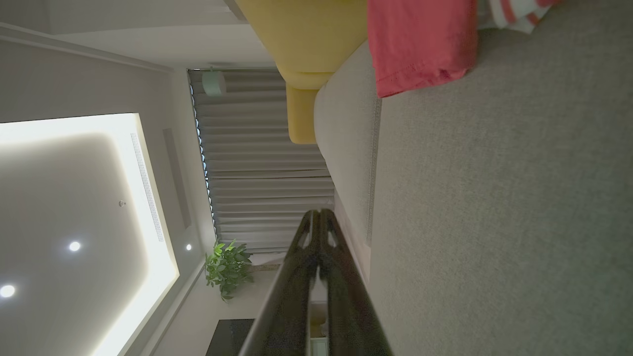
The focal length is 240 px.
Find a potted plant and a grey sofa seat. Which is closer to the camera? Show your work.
Potted plant: at (227, 262), depth ≈ 339.0 cm
Grey sofa seat: at (502, 281), depth ≈ 13.9 cm
Comparison: 13.9 < 339.0
Answer: grey sofa seat
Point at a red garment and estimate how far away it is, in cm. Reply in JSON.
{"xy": [421, 30], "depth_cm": 16.7}
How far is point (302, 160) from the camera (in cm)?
371.4
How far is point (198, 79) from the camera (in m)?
3.273
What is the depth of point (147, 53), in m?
2.204
